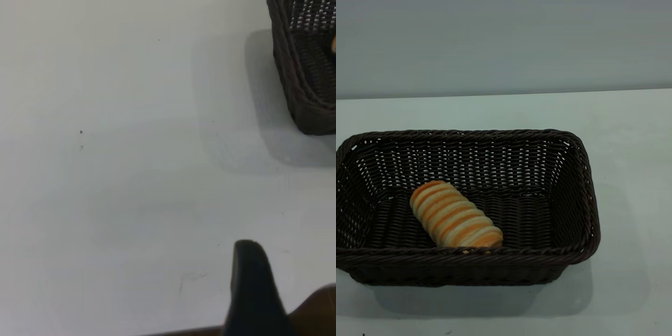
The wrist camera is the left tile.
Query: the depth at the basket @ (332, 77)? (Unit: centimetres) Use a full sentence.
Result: The range from the camera to the basket @ (332, 77) is 51.4 cm.
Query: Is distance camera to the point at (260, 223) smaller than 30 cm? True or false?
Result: false
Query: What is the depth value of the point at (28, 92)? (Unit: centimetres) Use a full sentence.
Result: The point at (28, 92) is at a depth of 53.4 cm.
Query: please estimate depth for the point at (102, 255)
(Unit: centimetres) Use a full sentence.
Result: From the viewpoint of this photo, the point at (102, 255) is 43.7 cm away.
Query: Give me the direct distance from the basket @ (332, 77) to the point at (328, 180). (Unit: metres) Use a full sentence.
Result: The point at (328, 180) lies at a distance from the basket @ (332, 77) of about 0.133 m.
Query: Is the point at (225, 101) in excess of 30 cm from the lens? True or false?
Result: true
